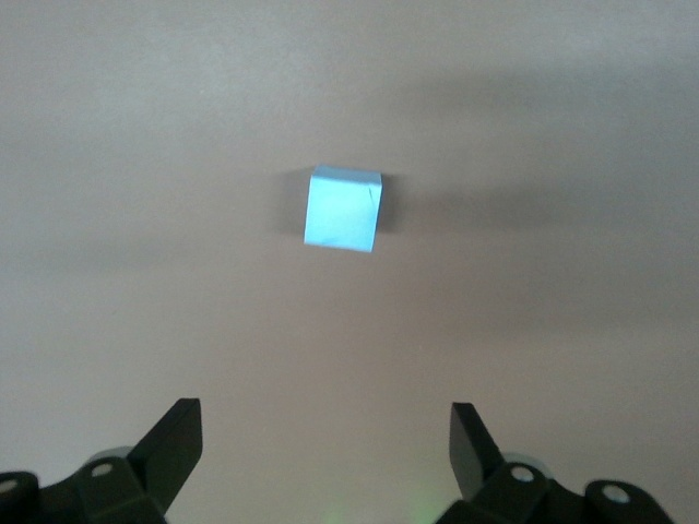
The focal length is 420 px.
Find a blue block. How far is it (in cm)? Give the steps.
Location: (343, 195)
Edges: (308, 204), (377, 212)
Span in pixels = √((377 − 308)² + (212 − 204)²) = 69 px
Real span ≈ 6.1 cm
Depth = focal length × real span / span in pixels = 420 × 6.1 / 69 = 37.1 cm
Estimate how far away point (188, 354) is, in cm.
50.5
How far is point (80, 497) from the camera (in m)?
0.10
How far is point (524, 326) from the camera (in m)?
0.48
